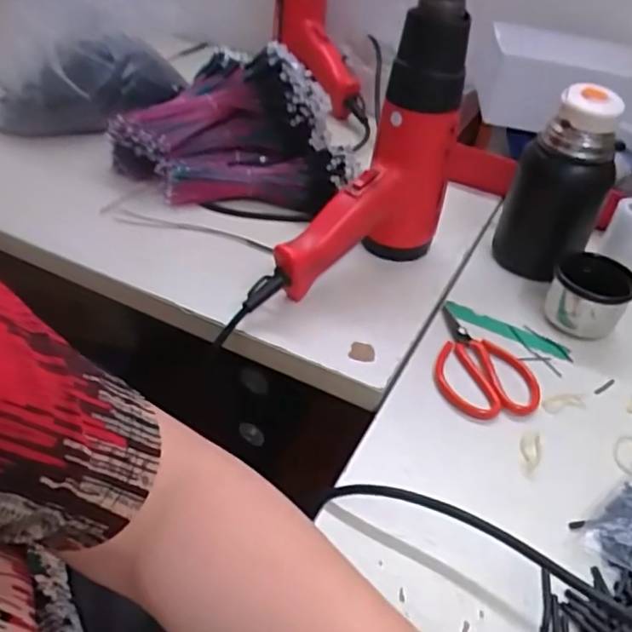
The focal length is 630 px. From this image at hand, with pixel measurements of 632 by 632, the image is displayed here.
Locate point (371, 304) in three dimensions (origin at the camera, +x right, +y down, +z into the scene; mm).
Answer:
(50, -10, 571)

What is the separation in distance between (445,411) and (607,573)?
14.9 centimetres

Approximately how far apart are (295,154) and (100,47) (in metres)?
0.286

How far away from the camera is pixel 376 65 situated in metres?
0.873

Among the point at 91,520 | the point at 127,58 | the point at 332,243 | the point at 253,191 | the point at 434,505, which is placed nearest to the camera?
the point at 91,520

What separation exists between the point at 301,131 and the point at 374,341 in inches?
10.93

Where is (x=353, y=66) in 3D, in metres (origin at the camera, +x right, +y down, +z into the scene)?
(0.052, -0.350, 0.886)

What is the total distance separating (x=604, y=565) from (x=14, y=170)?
0.681 m

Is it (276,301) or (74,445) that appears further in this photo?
(276,301)

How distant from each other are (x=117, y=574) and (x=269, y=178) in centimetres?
44.4

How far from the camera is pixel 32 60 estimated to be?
0.737 meters

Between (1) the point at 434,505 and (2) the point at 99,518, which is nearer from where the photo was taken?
(2) the point at 99,518

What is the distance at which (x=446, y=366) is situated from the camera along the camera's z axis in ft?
1.672

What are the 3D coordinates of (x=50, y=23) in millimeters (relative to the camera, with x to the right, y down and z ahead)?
(-318, -351, 757)

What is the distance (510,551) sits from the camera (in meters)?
0.366

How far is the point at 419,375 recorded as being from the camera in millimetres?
501

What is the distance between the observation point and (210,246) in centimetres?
63.6

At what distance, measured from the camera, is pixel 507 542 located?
36.5 cm

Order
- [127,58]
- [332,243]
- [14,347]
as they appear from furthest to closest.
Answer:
[127,58] > [332,243] > [14,347]

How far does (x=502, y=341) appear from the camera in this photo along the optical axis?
540 millimetres

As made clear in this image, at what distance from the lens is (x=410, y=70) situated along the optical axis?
523mm

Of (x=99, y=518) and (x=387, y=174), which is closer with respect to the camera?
(x=99, y=518)

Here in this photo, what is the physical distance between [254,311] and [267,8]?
594mm
